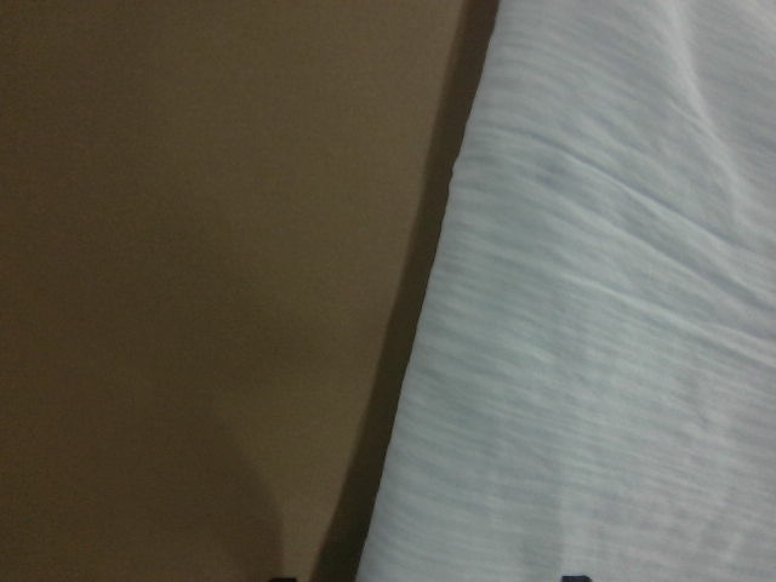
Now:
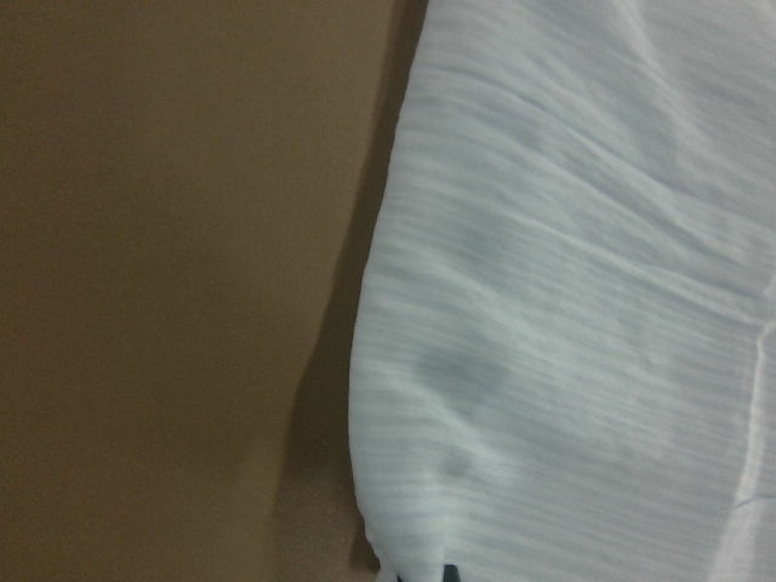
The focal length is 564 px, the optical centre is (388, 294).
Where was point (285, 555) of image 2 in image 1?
out of view
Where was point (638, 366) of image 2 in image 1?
[694, 425]
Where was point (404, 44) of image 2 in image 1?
[463, 104]
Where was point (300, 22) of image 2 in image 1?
[360, 84]
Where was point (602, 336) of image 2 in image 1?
[658, 395]
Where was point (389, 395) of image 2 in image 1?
[448, 462]
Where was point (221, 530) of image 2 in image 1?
out of view
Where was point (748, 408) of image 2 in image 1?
out of view
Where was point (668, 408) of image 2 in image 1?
[724, 467]
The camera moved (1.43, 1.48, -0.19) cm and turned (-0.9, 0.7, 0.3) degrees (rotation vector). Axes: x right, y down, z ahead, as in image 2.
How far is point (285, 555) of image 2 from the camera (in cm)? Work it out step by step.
Same point in image 1: out of view, so can't triangulate
Depth ≈ 15.6 cm
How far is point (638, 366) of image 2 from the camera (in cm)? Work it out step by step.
Same point in image 1: (694, 425)
Lens distortion: small
Corrected for the turn = (694, 425) rotated by (0.9, -0.7, -0.3) degrees = (685, 413)
Parallax in x = 685 - 638 = 47 px
Pixels from centre = 685 - 388 = 297 px
Depth = (focal length × move right - pixels from centre × move ahead) / parallax = (564 × 1.43 - 297 × (-0.19)) / 47 = (806.52 - (-56.43)) / 47 = 862.95 / 47 = 18.4 cm
